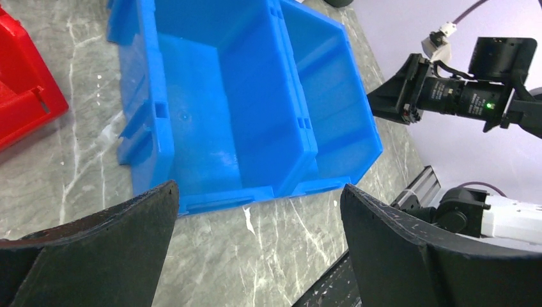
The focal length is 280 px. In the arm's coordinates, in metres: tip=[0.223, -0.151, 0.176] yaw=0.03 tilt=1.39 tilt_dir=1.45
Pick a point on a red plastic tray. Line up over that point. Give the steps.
Red plastic tray: pixel (32, 102)
Where the gripper would land: (156, 230)
Error right in the image: about -0.119 m
Error up in the image: about 0.072 m
Image right, in the arm's axes = (cos(yaw), sin(yaw)) = (cos(0.03), sin(0.03)) = (1.000, 0.030)
Image up, in the arm's axes = (-sin(yaw), cos(yaw)) = (-0.030, 1.000)
Move = error right * image right + error up * image up = -0.119 * (1.000, 0.030) + 0.072 * (-0.030, 1.000) = (-0.121, 0.068) m
Target = tip + move = (0.223, -0.151) + (-0.121, 0.068) = (0.102, -0.083) m
Length of the move = sqrt((-0.121)^2 + 0.068^2) = 0.139 m
Lined up to begin with (within 0.02 m)? 0.139 >= 0.02, so no
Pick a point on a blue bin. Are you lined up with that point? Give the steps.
Blue bin: pixel (241, 89)
Where the gripper would land: (156, 230)
Error right in the image: about 0.058 m
Error up in the image: about 0.174 m
Image right, in the arm's axes = (cos(yaw), sin(yaw)) = (cos(0.03), sin(0.03)) = (1.000, 0.030)
Image up, in the arm's axes = (-sin(yaw), cos(yaw)) = (-0.030, 1.000)
Move = error right * image right + error up * image up = 0.058 * (1.000, 0.030) + 0.174 * (-0.030, 1.000) = (0.053, 0.176) m
Target = tip + move = (0.223, -0.151) + (0.053, 0.176) = (0.276, 0.025) m
Length of the move = sqrt(0.053^2 + 0.176^2) = 0.184 m
Lined up (within 0.02 m)? 0.184 >= 0.02, so no
